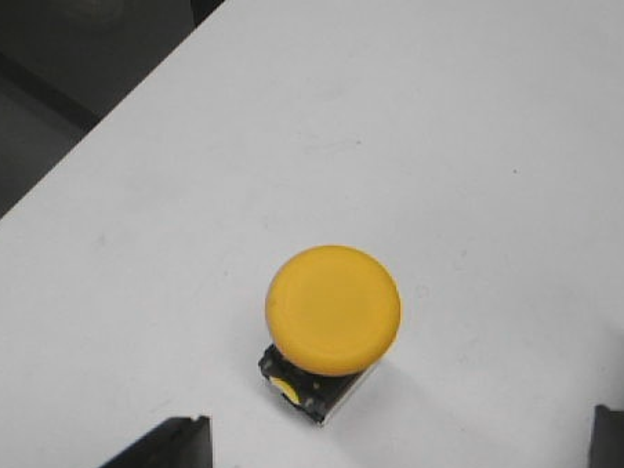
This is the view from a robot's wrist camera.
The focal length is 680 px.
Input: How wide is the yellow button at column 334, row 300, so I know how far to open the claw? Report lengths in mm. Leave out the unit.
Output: 38
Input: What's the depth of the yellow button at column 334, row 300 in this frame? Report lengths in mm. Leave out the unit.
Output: 193
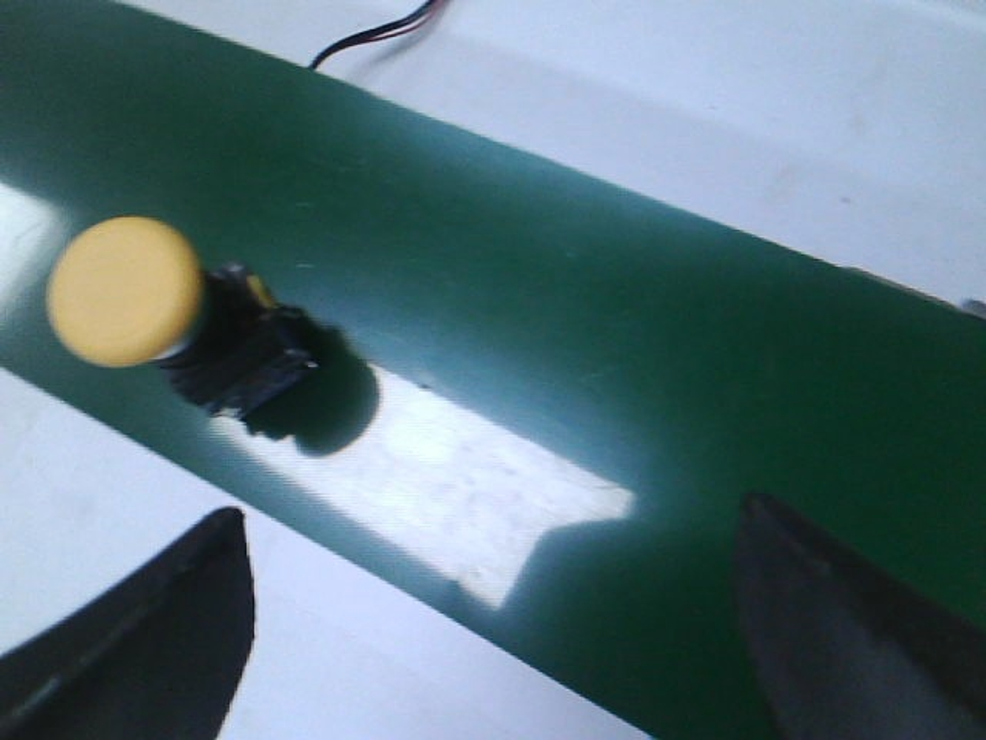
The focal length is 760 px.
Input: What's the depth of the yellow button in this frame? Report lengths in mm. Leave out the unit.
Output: 189
